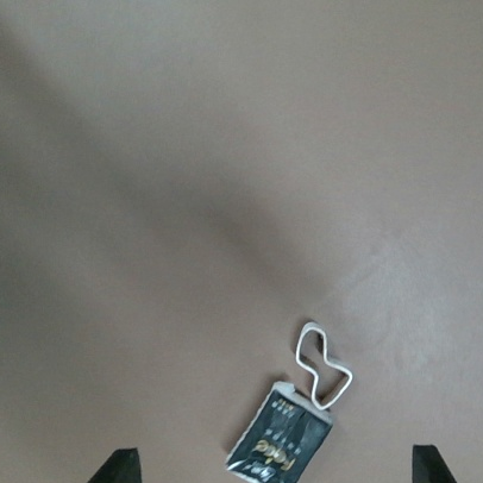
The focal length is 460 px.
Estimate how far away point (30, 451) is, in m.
0.368
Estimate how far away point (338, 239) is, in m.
0.346
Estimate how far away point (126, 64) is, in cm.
33.3
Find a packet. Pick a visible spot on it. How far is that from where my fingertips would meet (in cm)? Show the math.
Where the fingertips would meet: pixel (277, 455), depth ≈ 16.4 cm
Packet: pixel (280, 445), depth ≈ 33.3 cm
Forward = object depth − fingertip depth = 33.3 − 16.4 = 16.9 cm
Right of the fingertips ≈ -0.9 cm
Down from the fingertips ≈ 5.5 cm
Distance = √(forward² + right² + down²) = √(16.9² + (-0.9)² + 5.5²) = 17.8 cm
